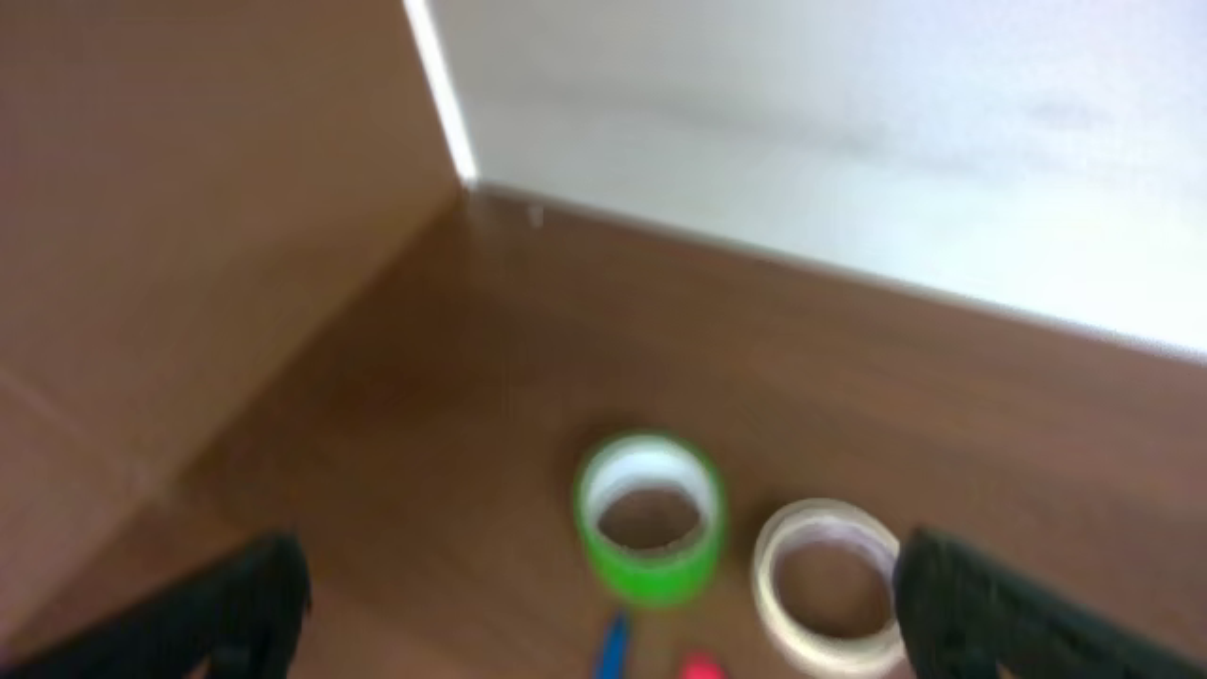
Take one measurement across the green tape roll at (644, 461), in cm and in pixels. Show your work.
Real span ≈ 9.0 cm
Opposite edges: (576, 519), (725, 519)
Span in pixels = 725 - 576 = 149 px
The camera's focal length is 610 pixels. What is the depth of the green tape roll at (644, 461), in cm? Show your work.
Depth = focal length * real span / span in pixels = 610 * 9.0 / 149 = 36.8 cm
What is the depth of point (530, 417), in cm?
48.8
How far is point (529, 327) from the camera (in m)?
0.556
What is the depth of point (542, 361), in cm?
52.7
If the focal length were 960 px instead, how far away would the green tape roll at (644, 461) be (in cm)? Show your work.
Depth = focal length * real span / span in pixels = 960 * 9.0 / 149 = 58.0 cm
